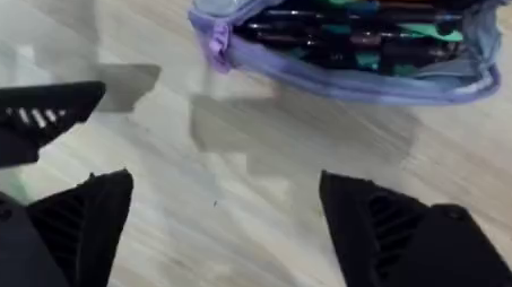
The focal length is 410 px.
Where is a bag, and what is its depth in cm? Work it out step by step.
Location: (371, 80)
Opposite edges: (194, 29), (497, 29)
Size in pixels = 497 - 194 = 303 px
Real size ≈ 20.7 cm
Depth = focal length * real size / size in pixels = 410 * 20.7 / 303 = 28.0 cm
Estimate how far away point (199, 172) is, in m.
0.402
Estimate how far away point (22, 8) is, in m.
0.382
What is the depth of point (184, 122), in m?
0.389
